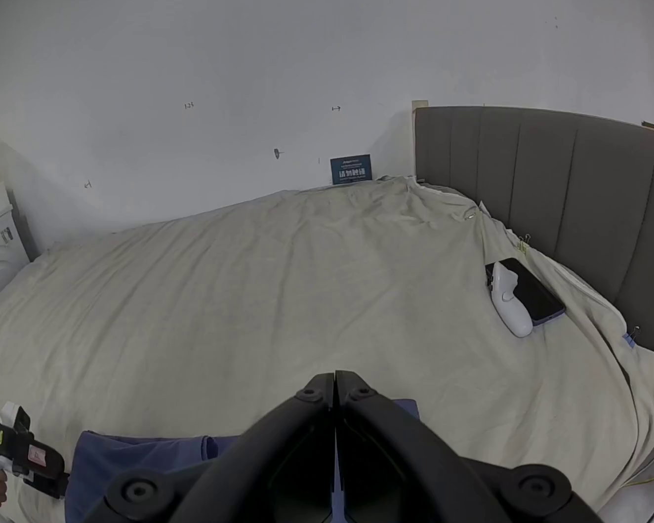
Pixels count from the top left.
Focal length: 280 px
What distance separates pixel x=383, y=169 from the camera? A rough figure will do. 1203 mm.
need distance pixel x=380, y=200 to pixel x=310, y=212
A rough figure will do. 226 mm.
Give me the depth of pixel x=310, y=212. A rough figure will do. 879 mm.
Answer this for the image: pixel x=316, y=134 closer to the camera than pixel x=431, y=395? (yes/no) No.
